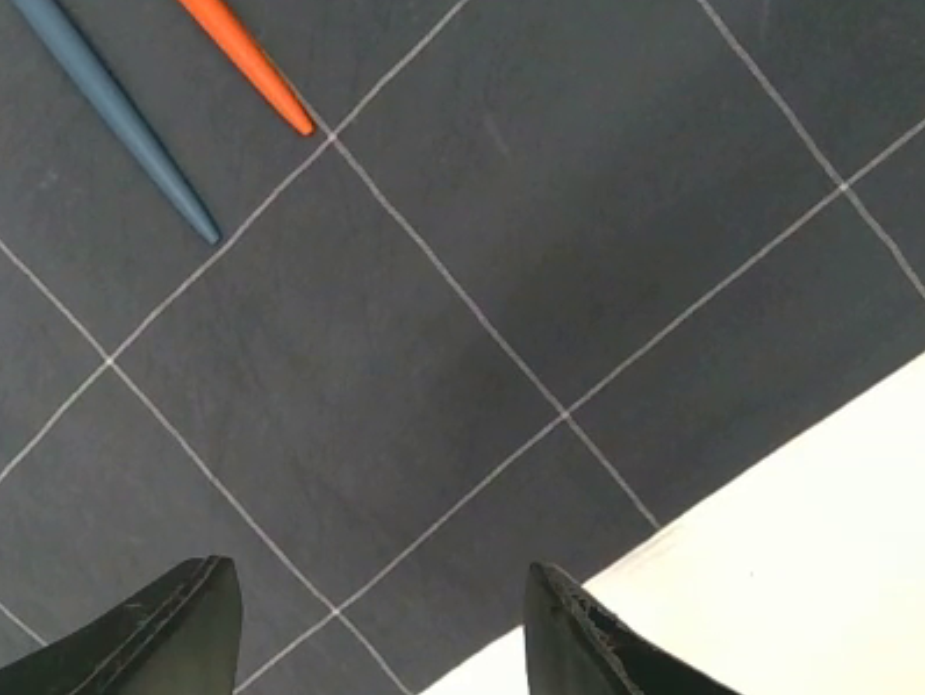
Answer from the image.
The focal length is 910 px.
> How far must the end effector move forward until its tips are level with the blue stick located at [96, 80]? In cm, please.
14.5 centimetres
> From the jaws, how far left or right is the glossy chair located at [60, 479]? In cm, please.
I don't see any glossy chair in this image.
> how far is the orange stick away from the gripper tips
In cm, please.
15.8 centimetres
